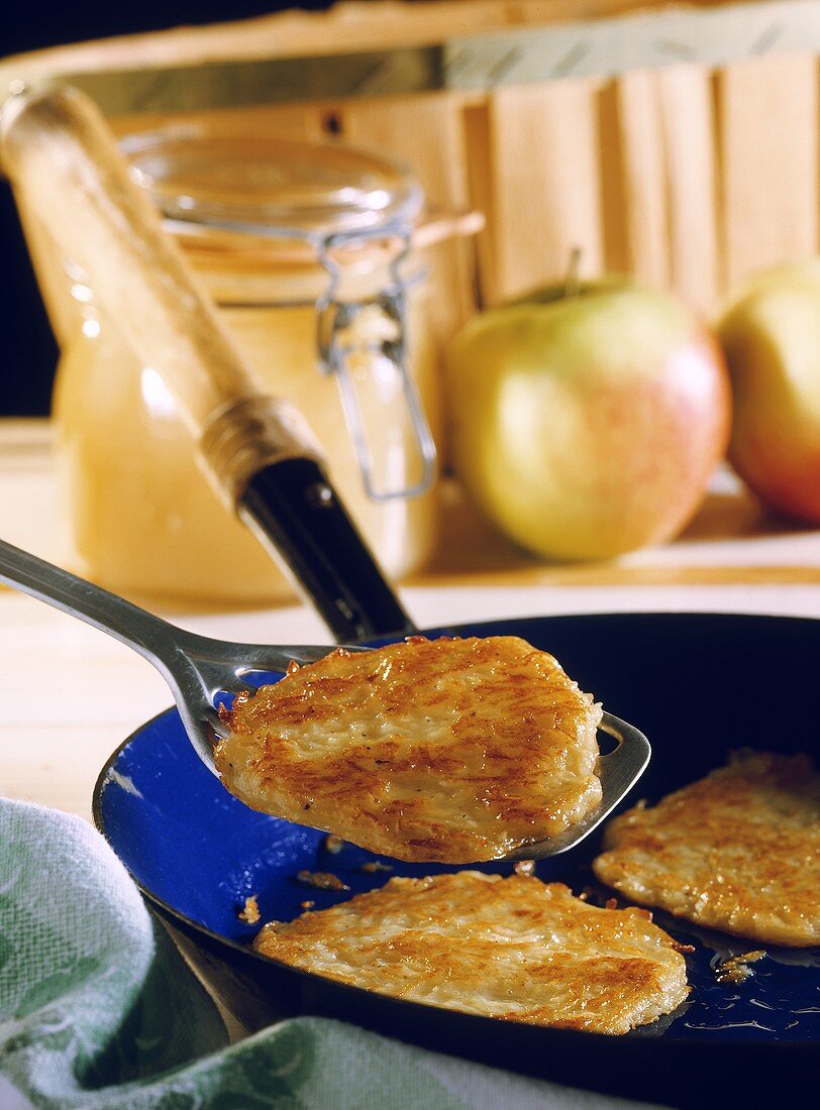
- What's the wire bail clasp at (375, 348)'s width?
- 24 mm
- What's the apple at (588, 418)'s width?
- 79 mm
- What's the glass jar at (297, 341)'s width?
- 111 mm
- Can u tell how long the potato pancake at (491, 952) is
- 84 mm
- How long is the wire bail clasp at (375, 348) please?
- 75 mm
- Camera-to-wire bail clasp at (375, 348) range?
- 632 mm
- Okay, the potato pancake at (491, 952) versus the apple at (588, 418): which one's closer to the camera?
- the potato pancake
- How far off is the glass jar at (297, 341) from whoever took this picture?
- 627 mm
